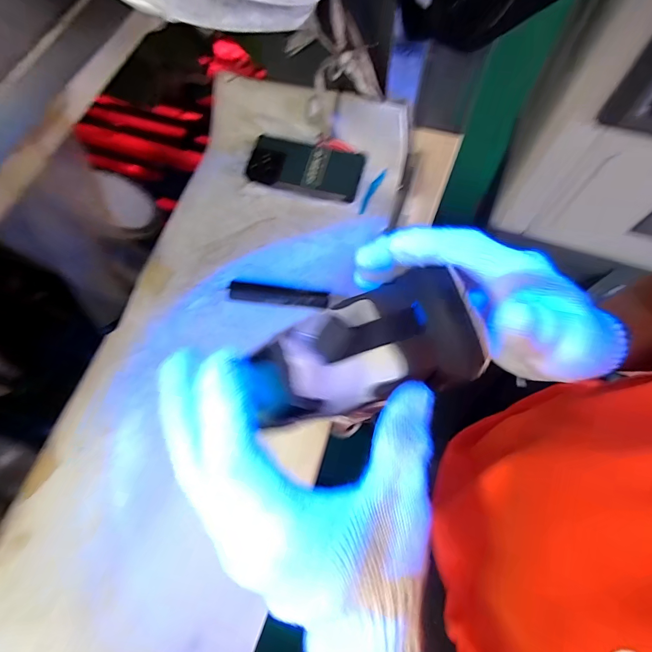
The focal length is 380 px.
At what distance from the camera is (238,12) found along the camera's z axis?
0.961 feet

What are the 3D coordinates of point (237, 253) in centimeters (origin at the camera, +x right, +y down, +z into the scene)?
(-12.1, -9.9, 52.1)

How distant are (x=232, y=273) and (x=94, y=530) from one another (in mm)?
329

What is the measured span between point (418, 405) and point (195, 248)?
42.1 centimetres

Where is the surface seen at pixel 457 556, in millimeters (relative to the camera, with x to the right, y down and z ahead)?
(138, 241, 399)

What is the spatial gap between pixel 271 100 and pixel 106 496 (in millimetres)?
563

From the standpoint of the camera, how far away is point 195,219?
21.27 inches

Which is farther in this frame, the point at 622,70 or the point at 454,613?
the point at 622,70

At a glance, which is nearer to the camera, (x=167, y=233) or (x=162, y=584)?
(x=162, y=584)

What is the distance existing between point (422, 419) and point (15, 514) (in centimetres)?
46.7

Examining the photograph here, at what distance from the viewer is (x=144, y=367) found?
1.503 feet

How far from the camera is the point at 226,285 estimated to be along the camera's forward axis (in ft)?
1.643

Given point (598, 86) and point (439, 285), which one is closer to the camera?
point (439, 285)

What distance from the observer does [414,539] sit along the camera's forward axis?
18.5 centimetres

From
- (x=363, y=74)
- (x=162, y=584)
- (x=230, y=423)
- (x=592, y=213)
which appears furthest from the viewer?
(x=592, y=213)

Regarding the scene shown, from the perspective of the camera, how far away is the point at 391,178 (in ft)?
1.810

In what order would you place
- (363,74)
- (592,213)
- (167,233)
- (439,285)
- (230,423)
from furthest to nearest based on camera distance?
(592,213), (167,233), (363,74), (439,285), (230,423)

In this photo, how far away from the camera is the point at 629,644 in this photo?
16.4 cm

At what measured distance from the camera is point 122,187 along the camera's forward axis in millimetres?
551

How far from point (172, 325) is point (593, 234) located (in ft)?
2.538

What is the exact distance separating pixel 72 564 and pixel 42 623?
0.182 feet

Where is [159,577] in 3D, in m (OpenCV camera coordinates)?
(-0.171, 0.259, 0.392)

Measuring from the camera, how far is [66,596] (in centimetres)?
38.6
